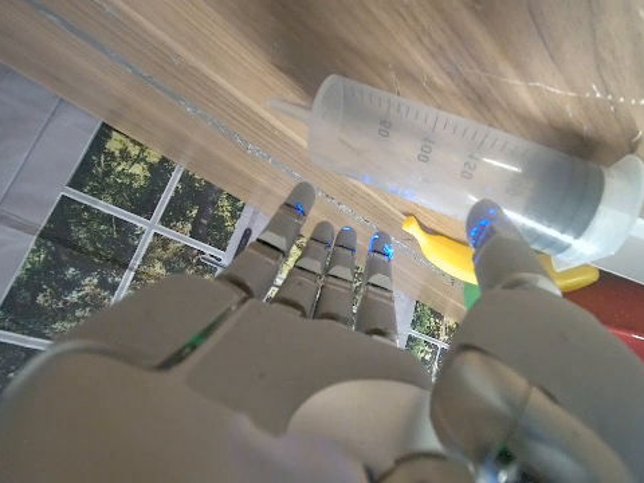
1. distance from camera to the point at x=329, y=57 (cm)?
18.5 centimeters
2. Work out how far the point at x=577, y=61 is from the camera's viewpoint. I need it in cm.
11.5 centimeters
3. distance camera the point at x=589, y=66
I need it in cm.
11.5 centimeters
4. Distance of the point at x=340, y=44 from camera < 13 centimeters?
no
